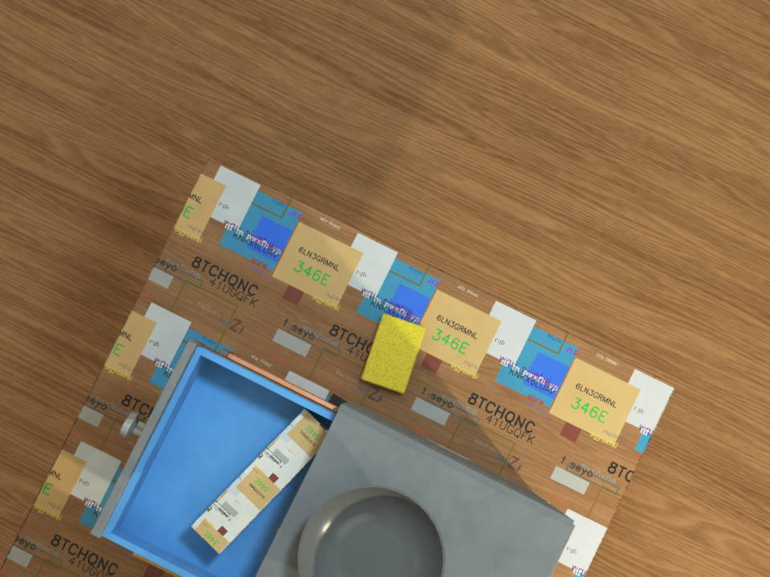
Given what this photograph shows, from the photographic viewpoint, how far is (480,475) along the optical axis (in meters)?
1.736

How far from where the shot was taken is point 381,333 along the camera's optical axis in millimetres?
2201

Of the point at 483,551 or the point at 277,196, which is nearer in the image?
the point at 483,551

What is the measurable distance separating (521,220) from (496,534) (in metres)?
1.289

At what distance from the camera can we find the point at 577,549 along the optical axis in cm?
220.4

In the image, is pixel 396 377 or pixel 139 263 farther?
pixel 139 263

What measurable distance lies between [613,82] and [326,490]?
1489 millimetres

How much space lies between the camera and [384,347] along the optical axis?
86.60 inches

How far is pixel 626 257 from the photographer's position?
2932mm

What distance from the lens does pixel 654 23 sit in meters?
2.966

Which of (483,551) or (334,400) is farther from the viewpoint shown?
(334,400)

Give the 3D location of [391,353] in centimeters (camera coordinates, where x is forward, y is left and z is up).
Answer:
(219.9, -1.0, -9.9)

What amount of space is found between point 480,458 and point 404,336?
0.221 metres

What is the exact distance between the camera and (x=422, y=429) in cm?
221.6

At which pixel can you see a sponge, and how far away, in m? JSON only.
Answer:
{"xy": [393, 353], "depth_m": 2.199}

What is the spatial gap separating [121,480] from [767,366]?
159.7 cm

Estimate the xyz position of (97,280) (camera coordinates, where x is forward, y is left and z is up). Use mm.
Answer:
(2929, 580, 17)

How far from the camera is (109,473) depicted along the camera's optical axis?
221.2 centimetres
